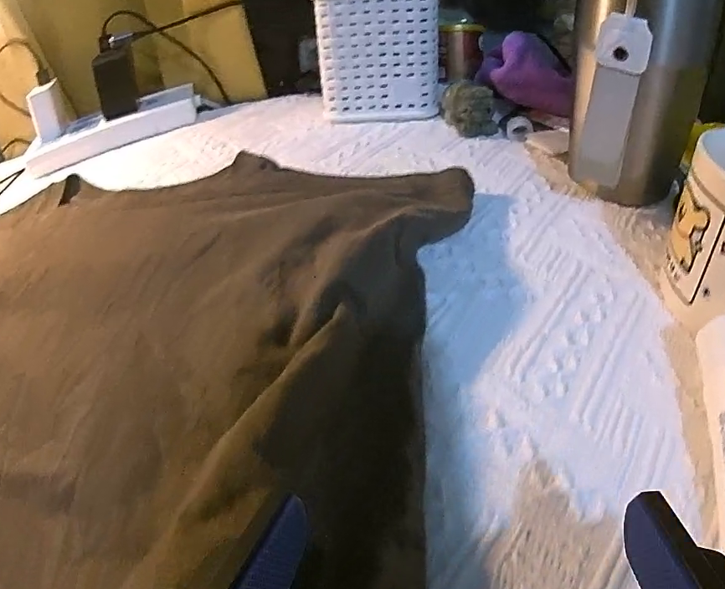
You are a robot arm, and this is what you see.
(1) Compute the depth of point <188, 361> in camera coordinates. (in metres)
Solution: 0.211 metres
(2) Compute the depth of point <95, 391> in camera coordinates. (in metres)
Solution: 0.206 metres
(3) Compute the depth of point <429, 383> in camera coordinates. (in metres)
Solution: 0.200 metres
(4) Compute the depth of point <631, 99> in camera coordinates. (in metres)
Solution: 0.234 metres
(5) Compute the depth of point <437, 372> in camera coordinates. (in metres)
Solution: 0.204 metres
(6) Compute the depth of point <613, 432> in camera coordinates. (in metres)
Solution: 0.171 metres
